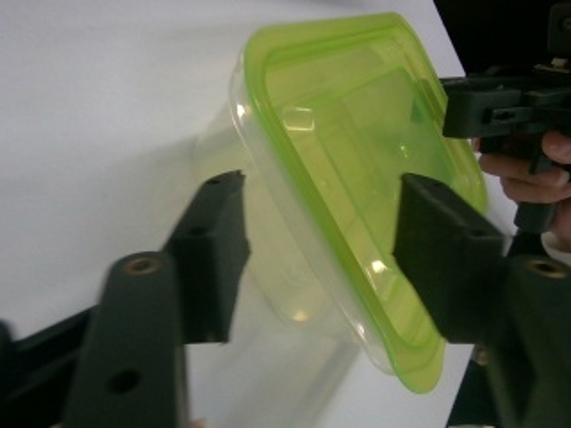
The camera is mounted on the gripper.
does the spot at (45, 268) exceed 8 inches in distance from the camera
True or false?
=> false
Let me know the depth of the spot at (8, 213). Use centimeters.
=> 9.5 centimeters
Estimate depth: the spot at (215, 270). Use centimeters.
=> 7.6 centimeters
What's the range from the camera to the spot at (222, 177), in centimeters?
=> 10.3 centimeters
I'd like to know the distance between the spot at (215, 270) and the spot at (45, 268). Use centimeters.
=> 5.0 centimeters
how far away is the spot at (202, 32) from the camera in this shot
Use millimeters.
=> 162 millimeters
